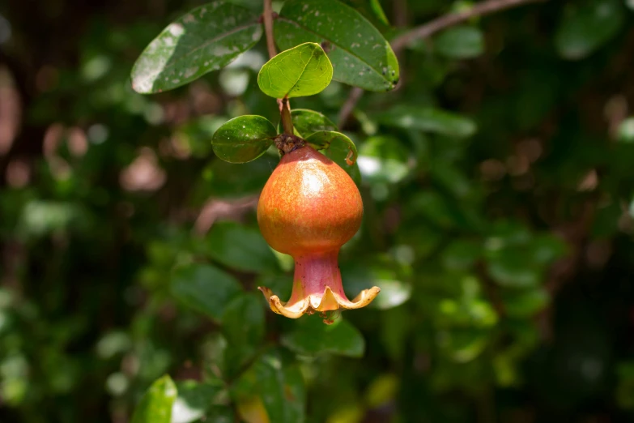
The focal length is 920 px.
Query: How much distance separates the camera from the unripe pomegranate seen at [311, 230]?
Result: 26.3 centimeters
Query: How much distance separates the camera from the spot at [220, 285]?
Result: 38.2 centimeters
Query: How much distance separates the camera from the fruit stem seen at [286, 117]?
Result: 28.8 centimeters
